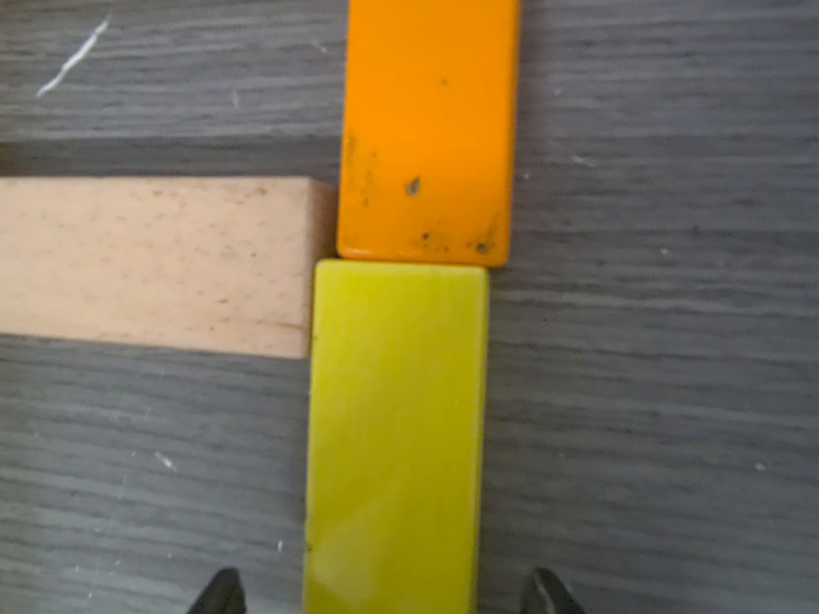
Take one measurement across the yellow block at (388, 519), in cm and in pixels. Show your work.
Actual size ≈ 2.7 cm
Edges: (308, 516), (479, 523)
Size in pixels = sqrt((479 - 308)^2 + (523 - 516)^2) = 171 px
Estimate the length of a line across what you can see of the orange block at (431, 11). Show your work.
Actual size ≈ 2.7 cm
Edges: (349, 8), (519, 16)
Size in pixels = sqrt((519 - 349)^2 + (16 - 8)^2) = 170 px
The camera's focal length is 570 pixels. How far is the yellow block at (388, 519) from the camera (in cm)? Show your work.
Distance from the camera = focal length * actual size / size in pixels = 570 * 2.7 / 171 = 9.0 cm
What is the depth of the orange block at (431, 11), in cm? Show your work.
Distance from the camera = focal length * actual size / size in pixels = 570 * 2.7 / 170 = 9.1 cm
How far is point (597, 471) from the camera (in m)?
0.099
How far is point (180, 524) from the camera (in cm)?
12.1
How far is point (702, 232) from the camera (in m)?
0.094
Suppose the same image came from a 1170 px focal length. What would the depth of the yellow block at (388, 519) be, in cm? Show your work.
Distance from the camera = focal length * actual size / size in pixels = 1170 * 2.7 / 171 = 18.5 cm
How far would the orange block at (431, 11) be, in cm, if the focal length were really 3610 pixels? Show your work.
Distance from the camera = focal length * actual size / size in pixels = 3610 * 2.7 / 170 = 57.3 cm
